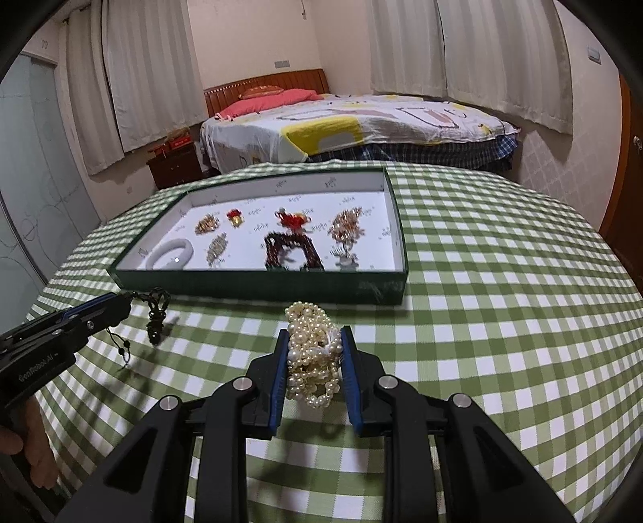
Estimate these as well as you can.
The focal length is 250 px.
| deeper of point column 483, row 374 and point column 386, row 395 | Point column 483, row 374. |
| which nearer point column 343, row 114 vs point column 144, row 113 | Point column 343, row 114. |
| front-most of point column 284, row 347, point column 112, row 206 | Point column 284, row 347. |
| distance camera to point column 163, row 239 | 13 inches. |
